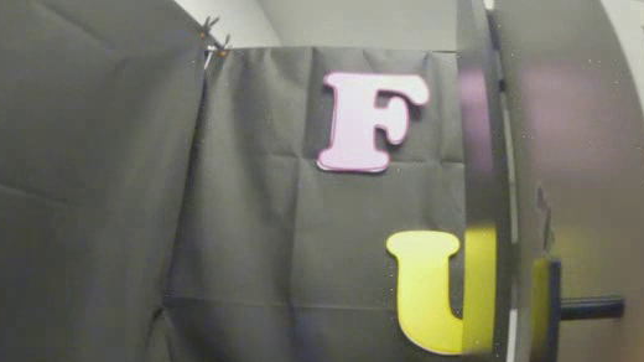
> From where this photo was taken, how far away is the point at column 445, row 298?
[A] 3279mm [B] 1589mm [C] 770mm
C
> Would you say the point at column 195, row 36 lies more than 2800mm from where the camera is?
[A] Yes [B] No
B
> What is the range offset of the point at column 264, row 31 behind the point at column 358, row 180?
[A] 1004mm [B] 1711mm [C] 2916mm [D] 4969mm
B
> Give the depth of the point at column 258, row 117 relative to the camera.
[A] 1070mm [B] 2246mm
A
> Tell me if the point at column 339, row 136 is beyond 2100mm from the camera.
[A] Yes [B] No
B
